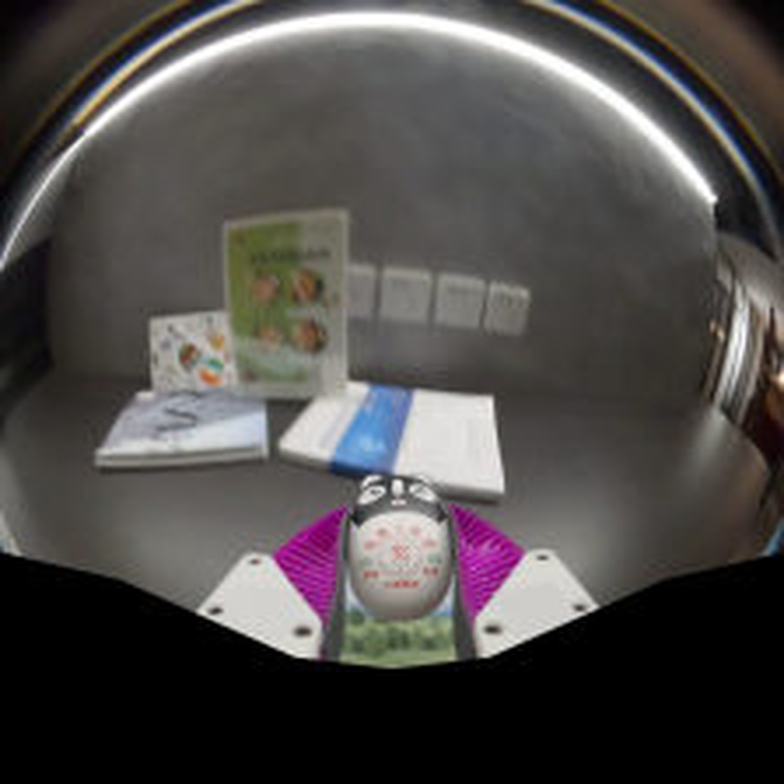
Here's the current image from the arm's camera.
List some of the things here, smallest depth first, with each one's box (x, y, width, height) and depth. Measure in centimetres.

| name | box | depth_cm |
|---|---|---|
| green and white booklet | [340, 581, 118, 87] | 18.8 |
| white notebook | [94, 388, 176, 81] | 40.7 |
| green and white booklet | [224, 210, 126, 189] | 43.9 |
| white and blue book | [280, 382, 224, 118] | 44.2 |
| white patterned card | [150, 312, 88, 80] | 50.7 |
| white wall socket | [346, 266, 32, 52] | 52.4 |
| white wall socket | [382, 266, 52, 56] | 53.5 |
| white wall socket | [434, 273, 52, 56] | 54.6 |
| white wall socket | [483, 284, 49, 52] | 55.3 |

